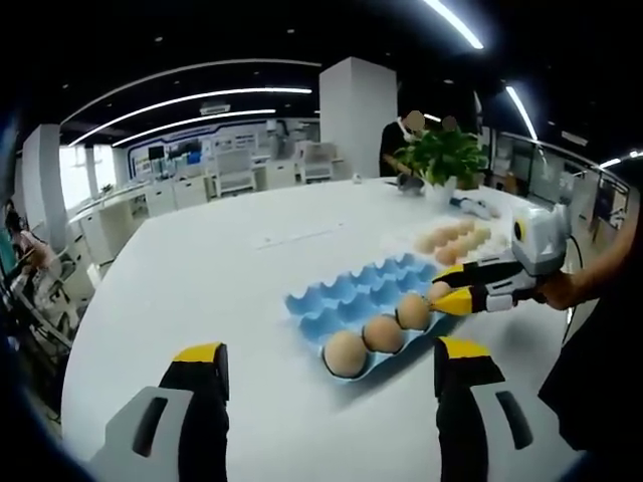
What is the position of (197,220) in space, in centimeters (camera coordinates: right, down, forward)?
(-46.4, -8.6, 65.4)

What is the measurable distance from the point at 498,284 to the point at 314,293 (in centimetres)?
23.5

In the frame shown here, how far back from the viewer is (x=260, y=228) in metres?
0.566

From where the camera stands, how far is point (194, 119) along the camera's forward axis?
4402mm

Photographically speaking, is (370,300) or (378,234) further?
(378,234)

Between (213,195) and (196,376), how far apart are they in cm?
265.3

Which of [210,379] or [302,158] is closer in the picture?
[210,379]

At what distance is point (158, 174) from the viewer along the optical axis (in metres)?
3.829

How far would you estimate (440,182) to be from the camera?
2.311 ft

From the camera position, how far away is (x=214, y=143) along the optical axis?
5395 mm

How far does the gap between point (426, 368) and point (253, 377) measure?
0.191 meters

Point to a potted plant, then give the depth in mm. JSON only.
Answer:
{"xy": [447, 157], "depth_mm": 646}

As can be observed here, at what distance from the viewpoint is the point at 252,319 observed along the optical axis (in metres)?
0.269

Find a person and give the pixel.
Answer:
(401, 137)

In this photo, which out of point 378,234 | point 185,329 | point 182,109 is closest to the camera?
point 185,329

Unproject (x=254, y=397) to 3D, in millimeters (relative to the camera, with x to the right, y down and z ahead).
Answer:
(-74, 155, 166)

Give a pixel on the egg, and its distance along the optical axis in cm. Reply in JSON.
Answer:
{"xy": [439, 290], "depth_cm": 23.4}

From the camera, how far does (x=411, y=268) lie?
0.318m

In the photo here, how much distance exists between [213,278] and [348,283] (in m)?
0.247

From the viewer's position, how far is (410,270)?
314 mm

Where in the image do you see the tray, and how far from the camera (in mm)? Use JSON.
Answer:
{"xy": [351, 292], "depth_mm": 285}

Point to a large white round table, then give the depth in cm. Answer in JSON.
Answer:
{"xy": [201, 290], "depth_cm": 31.9}
